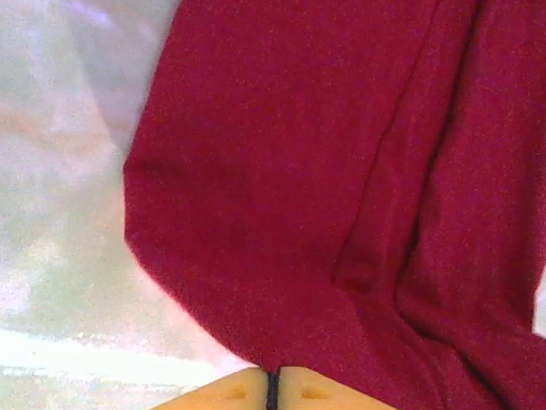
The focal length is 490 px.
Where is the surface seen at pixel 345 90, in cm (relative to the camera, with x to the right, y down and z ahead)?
(3.1, -4.9, 20.9)

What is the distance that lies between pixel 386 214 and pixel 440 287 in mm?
60

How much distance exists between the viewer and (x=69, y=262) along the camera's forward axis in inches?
6.67

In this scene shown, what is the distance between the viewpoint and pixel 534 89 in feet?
0.905

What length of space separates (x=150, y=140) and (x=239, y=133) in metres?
0.033

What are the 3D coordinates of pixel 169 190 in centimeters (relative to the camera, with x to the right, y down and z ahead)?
(-3.8, -0.5, 17.9)

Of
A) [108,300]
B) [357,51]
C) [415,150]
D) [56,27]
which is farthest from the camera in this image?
[415,150]

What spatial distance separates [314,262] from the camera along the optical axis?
21.7cm

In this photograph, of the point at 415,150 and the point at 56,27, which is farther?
the point at 415,150

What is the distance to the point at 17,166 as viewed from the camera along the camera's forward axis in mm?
156

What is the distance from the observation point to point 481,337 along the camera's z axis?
0.264m

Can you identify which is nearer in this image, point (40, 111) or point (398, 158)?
point (40, 111)

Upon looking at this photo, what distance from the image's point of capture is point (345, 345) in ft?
0.687

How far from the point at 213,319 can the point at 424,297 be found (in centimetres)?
12.3

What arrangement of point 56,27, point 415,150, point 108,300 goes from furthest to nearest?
point 415,150, point 108,300, point 56,27

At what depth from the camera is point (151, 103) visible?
0.570 ft

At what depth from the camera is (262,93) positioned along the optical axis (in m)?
0.188

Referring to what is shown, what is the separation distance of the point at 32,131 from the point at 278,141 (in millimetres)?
89

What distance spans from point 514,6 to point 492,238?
0.415 feet

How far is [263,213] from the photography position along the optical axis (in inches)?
7.79

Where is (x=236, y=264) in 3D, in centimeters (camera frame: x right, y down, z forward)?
(-1.5, 2.4, 19.4)

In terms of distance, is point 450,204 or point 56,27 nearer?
point 56,27

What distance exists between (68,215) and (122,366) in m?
0.063
